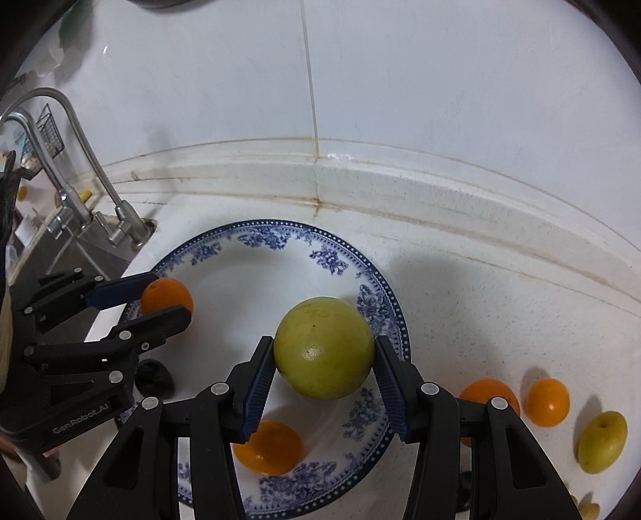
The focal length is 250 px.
How far would I have to move to get from the blue-patterned plate at (245, 273) to the large yellow-green fruit at (323, 342) in a straight line? Tell me briefly.
~10.3 centimetres
To grasp the large yellow-green fruit at (323, 342), what opening width is needed? Tell me briefly.
Probably around 4.4 centimetres.
Which is farther out, the blue-patterned plate or the large yellow-green fruit at (323, 342)? Answer in a sentence.
The blue-patterned plate is farther.
